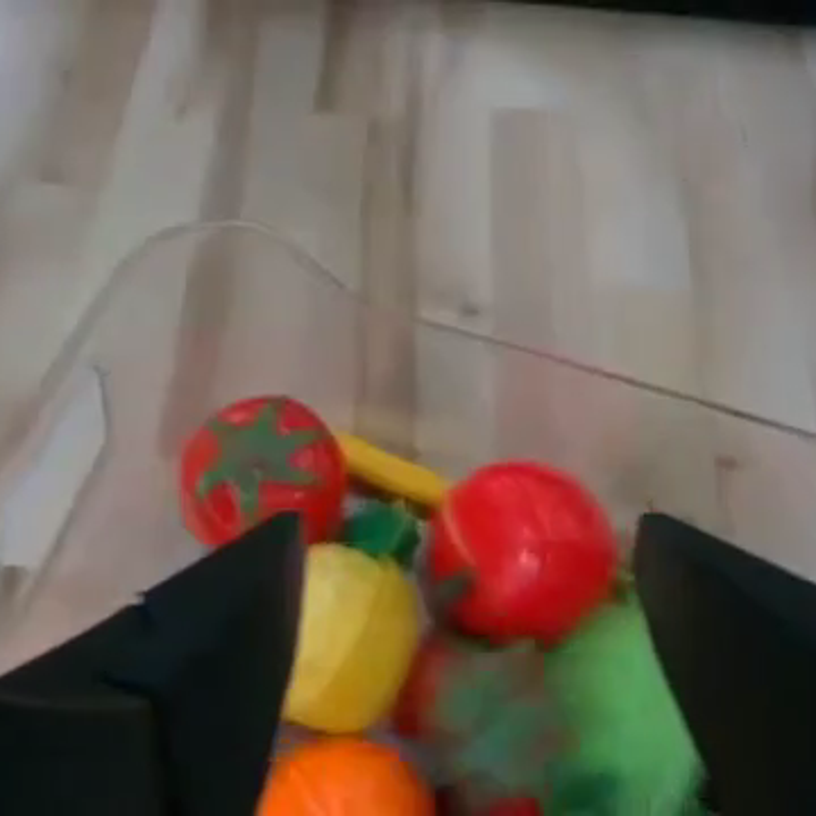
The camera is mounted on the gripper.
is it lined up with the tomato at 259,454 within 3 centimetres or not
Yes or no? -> No.
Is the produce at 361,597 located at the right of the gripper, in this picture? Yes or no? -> No.
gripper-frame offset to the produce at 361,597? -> Left: 2.3 centimetres; down: 6.8 centimetres; forward: 8.7 centimetres.
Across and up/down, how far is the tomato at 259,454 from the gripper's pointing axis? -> Left: 5.6 centimetres; down: 3.4 centimetres.
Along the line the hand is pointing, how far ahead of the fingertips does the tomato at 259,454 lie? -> 11.4 centimetres.
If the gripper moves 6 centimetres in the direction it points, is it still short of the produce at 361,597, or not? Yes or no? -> Yes.
